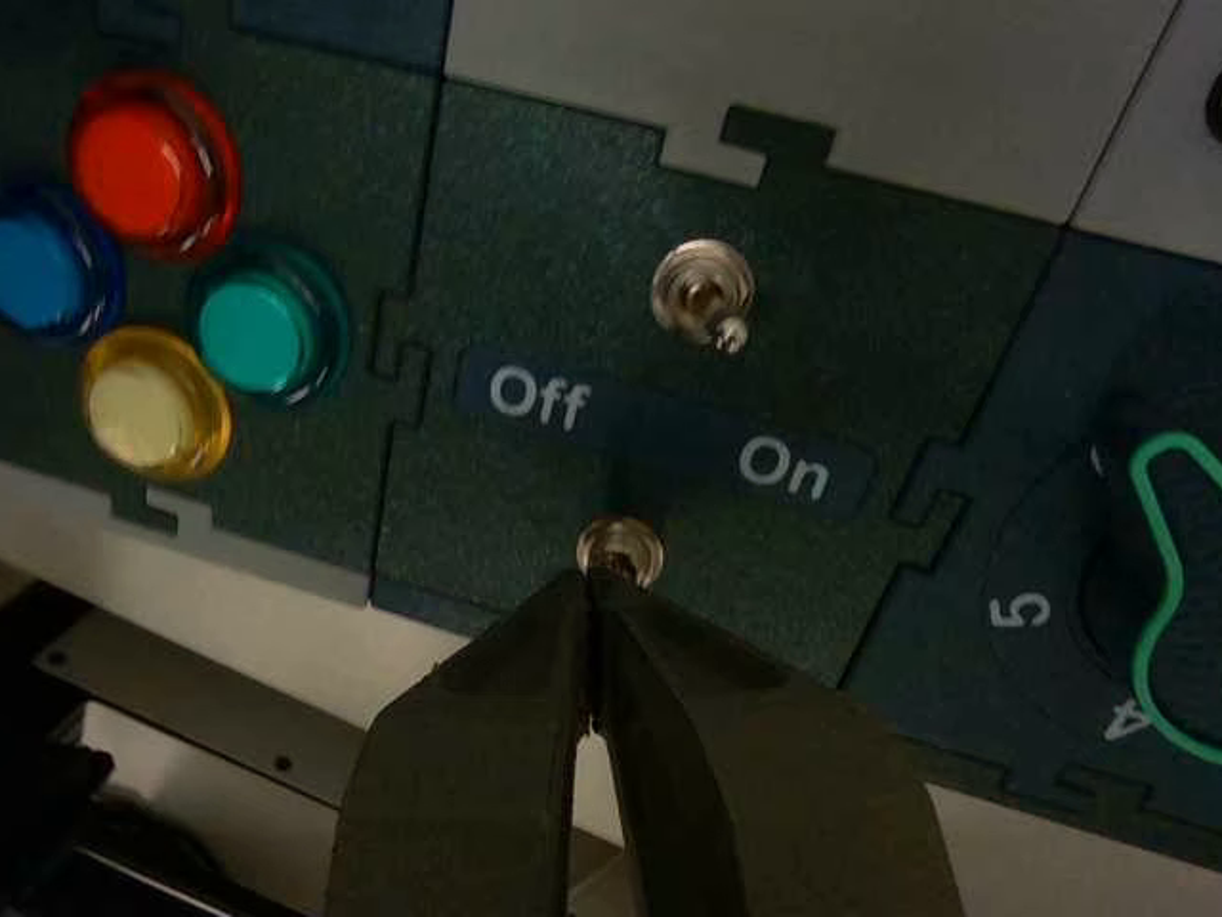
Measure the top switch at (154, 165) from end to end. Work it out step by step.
Actual size ≈ 3.1 cm
Opposite edges: (154, 71), (154, 255)
Apparent size = 255 - 71 = 184 px
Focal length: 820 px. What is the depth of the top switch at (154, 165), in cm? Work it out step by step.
Distance from the camera = focal length × actual size / apparent size = 820 × 3.1 / 184 = 13.8 cm
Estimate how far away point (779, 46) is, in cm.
12.1
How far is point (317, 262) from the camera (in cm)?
15.0
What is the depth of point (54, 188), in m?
0.153
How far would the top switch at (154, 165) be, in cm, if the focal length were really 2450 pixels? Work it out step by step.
Distance from the camera = focal length × actual size / apparent size = 2450 × 3.1 / 184 = 41.3 cm
